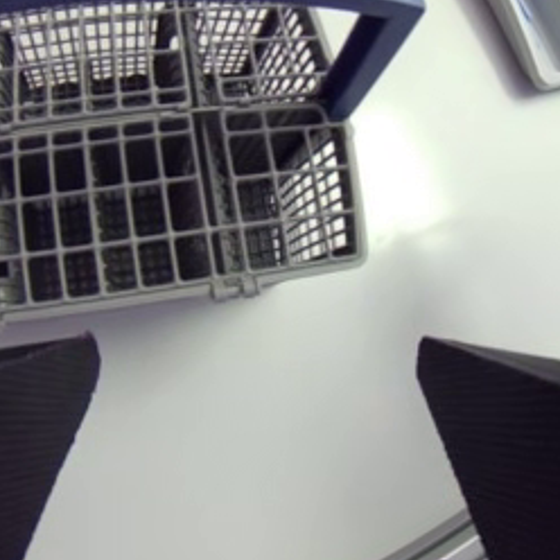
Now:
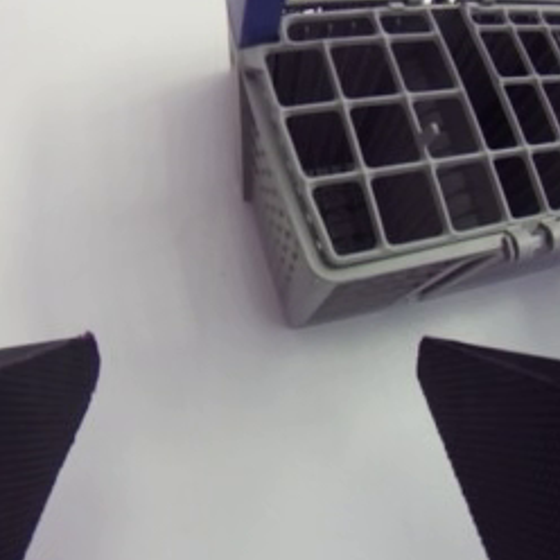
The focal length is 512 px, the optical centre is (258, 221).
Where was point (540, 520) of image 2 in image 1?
on the gripper
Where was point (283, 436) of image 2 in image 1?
out of view
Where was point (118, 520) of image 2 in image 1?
out of view
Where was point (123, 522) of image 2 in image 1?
out of view
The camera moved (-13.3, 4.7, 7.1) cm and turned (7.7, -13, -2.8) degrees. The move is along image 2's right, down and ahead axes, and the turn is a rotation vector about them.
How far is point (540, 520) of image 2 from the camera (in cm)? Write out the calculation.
Same point in image 1: it moves with the camera, so can't triangulate
Depth by eye ≈ 5.9 cm
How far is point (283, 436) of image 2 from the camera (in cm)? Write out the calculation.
Same point in image 1: out of view, so can't triangulate
Depth by eye ≈ 21.0 cm
